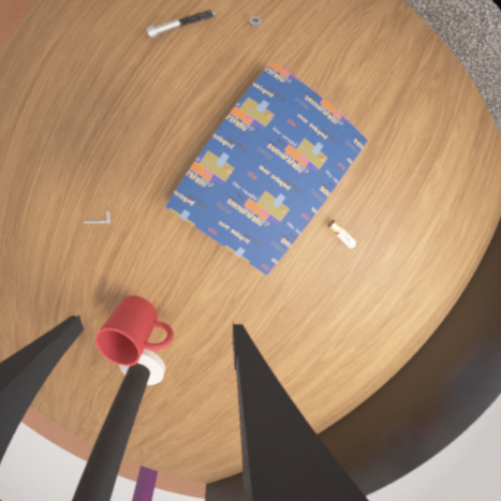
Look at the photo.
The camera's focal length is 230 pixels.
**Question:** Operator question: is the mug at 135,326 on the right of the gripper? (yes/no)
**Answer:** no

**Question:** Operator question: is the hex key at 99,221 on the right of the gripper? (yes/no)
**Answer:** no

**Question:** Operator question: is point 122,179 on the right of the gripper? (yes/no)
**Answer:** no

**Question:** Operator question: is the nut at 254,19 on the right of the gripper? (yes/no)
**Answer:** yes

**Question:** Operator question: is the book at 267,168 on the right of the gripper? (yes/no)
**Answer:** yes

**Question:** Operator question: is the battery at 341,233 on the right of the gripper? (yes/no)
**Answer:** yes

